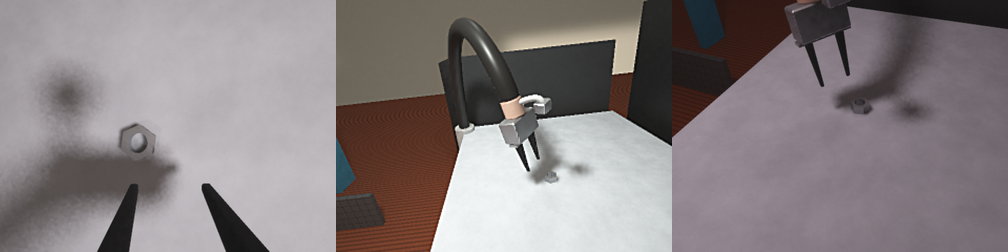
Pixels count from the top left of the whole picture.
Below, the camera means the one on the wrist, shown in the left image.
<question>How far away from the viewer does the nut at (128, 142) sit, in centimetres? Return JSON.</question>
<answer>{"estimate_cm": 21.0}</answer>
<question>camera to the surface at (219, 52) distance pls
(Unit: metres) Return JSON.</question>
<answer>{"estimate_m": 0.223}</answer>
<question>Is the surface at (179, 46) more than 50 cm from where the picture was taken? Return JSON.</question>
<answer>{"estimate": false}</answer>
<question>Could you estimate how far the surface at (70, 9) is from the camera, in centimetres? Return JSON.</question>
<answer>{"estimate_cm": 23.6}</answer>
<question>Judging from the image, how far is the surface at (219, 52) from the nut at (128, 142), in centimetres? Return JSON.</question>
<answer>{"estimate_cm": 13.5}</answer>
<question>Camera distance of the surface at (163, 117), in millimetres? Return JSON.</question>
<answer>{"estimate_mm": 222}</answer>
